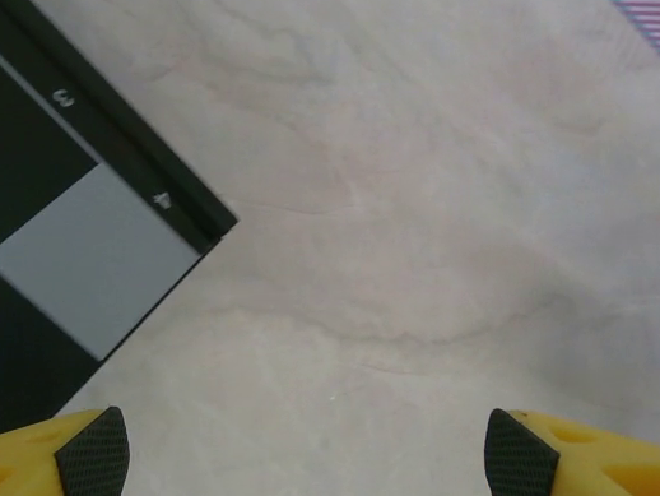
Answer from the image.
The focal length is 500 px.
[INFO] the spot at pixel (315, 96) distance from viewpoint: 24 centimetres
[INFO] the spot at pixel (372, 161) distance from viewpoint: 25 centimetres
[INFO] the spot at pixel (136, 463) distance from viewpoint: 17 centimetres
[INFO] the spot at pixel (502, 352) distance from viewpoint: 28 centimetres
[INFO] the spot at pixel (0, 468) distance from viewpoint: 7 centimetres
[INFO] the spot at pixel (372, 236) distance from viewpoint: 24 centimetres
